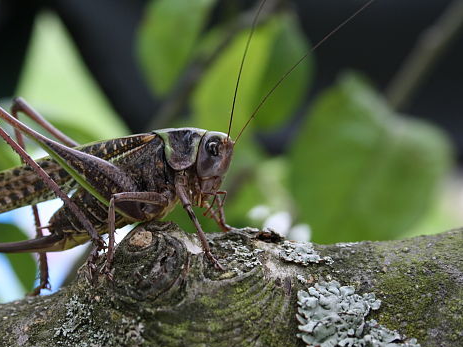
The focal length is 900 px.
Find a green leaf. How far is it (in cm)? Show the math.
Location: (364, 165)
Edges: (324, 93), (400, 233)
Apparent size = √((400 − 324)² + (233 − 93)²) = 159 px
Actual size ≈ 3.8 cm
Distance = focal length × actual size ÷ apparent size = 900 × 3.8 ÷ 159 = 21.5 cm
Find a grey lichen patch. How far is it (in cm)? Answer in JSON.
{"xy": [350, 337], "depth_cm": 12.7}
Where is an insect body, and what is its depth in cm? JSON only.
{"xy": [102, 183], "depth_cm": 16.6}
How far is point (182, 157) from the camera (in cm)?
17.1
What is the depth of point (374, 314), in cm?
12.8
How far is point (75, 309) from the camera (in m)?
0.13
